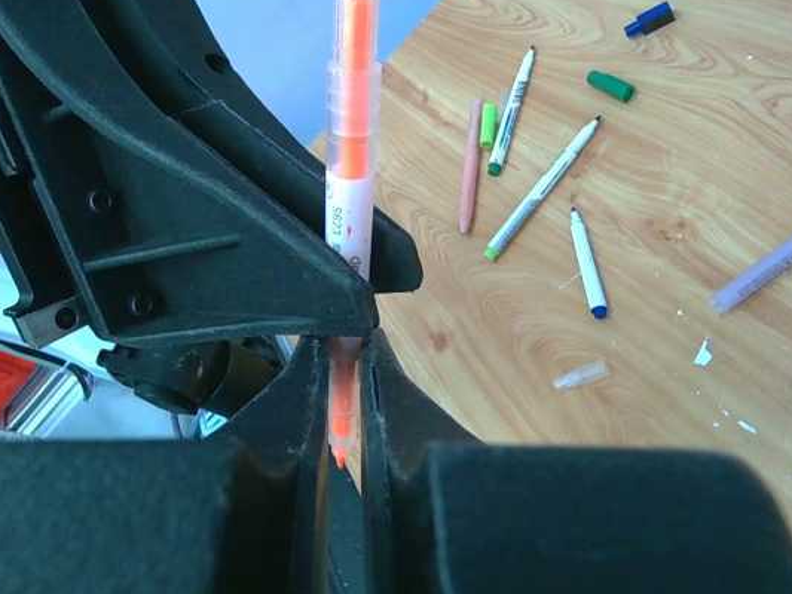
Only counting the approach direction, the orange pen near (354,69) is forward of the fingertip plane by 1.2 centimeters.
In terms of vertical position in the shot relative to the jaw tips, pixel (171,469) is further down.
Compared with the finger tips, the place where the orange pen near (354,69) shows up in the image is higher.
